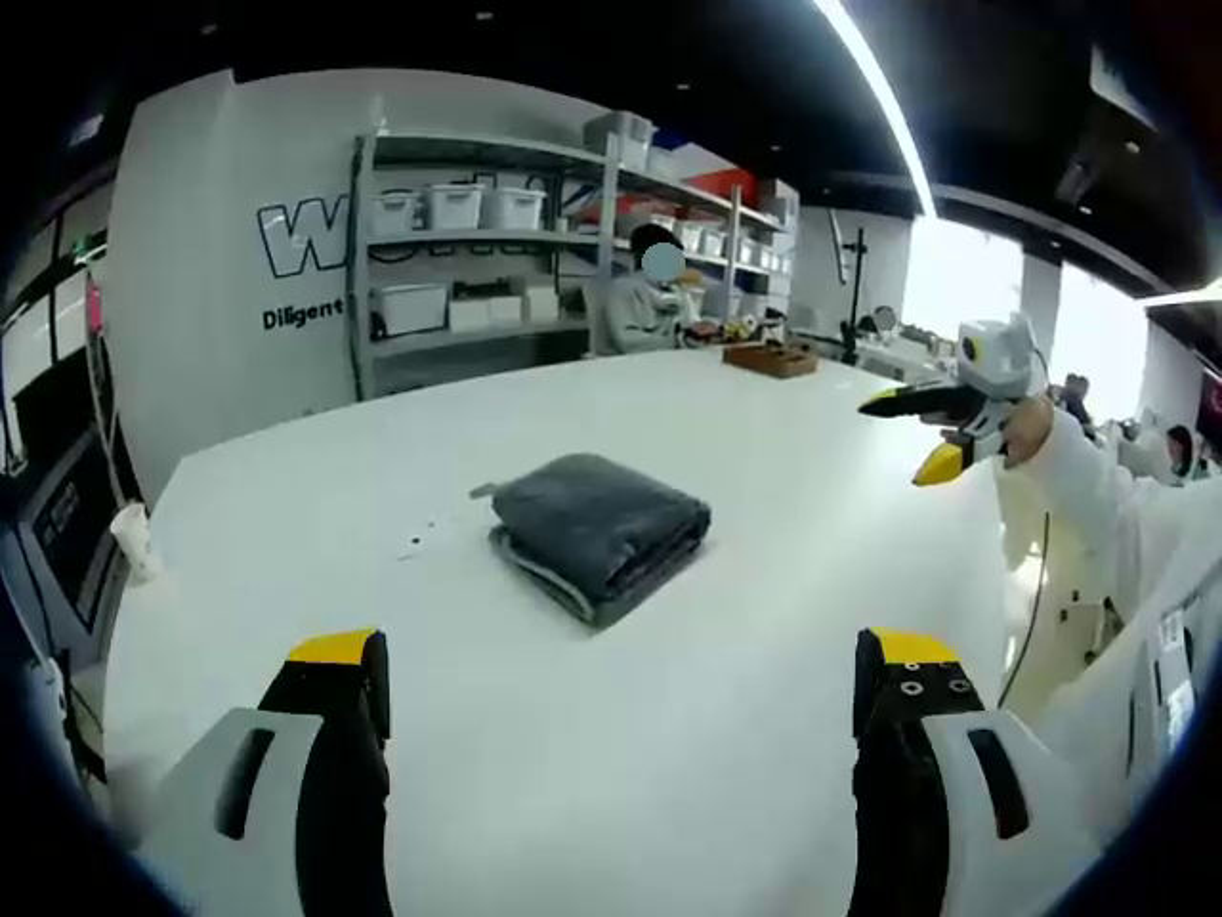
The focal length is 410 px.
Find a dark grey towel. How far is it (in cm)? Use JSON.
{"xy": [596, 530], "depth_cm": 36.2}
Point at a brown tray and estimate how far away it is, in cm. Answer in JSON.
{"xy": [787, 362], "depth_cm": 126.0}
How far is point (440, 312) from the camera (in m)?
2.05
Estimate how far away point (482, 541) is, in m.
0.42
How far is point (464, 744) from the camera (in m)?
0.21
